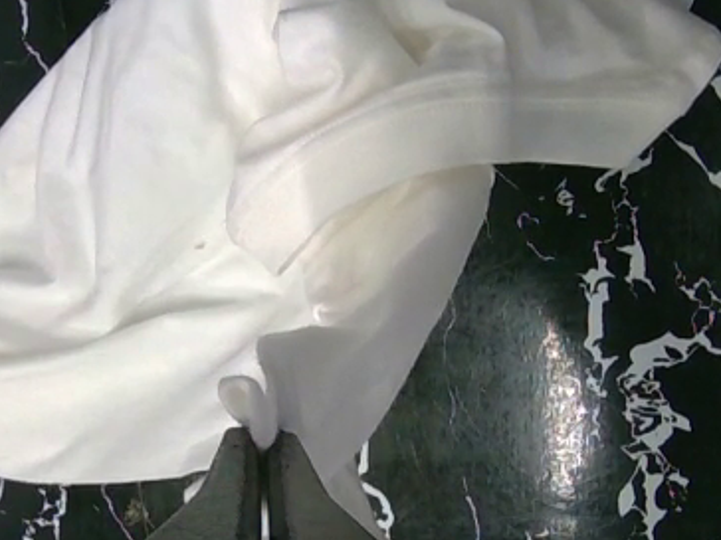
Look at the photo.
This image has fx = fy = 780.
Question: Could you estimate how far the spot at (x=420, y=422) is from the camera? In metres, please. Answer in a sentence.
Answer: That's 0.360 m.

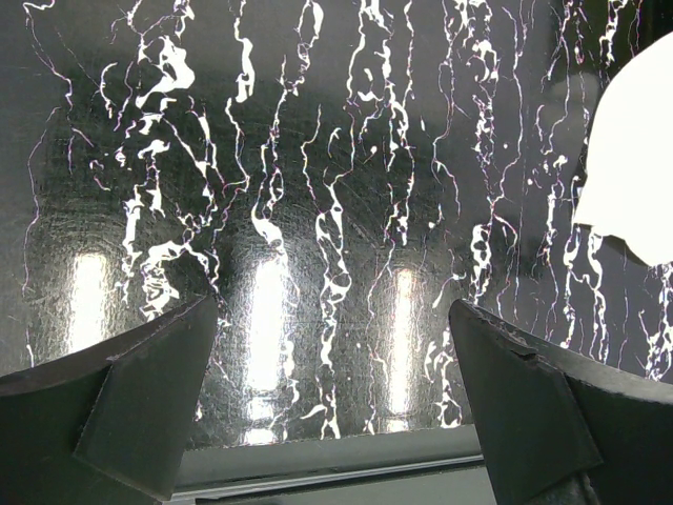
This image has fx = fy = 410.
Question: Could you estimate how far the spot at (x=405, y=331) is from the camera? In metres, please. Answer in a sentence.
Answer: That's 0.381 m.

